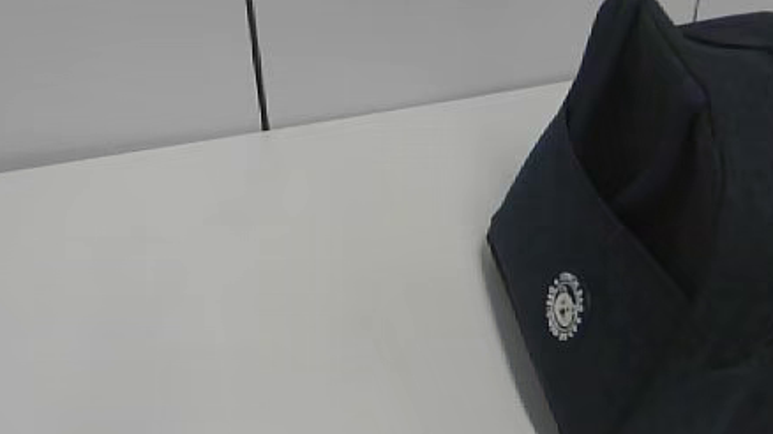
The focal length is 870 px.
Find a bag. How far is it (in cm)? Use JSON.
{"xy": [699, 258], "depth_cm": 35.9}
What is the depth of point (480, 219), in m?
0.596
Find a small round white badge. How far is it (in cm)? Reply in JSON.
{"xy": [567, 309], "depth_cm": 43.9}
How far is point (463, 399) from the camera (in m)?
0.477
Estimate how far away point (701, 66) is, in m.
0.380
